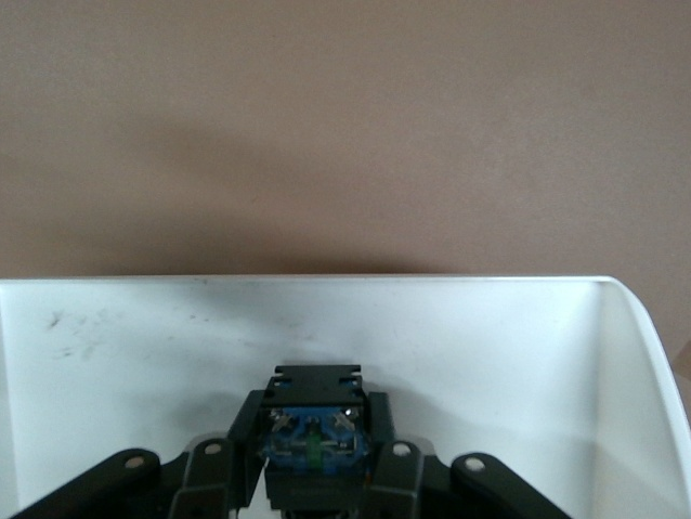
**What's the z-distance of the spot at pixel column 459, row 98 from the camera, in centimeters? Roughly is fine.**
28 centimeters.

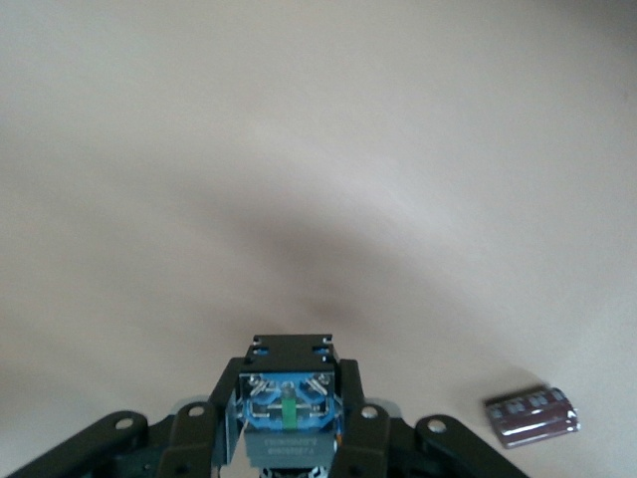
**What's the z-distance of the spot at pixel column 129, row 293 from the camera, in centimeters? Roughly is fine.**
30 centimeters.

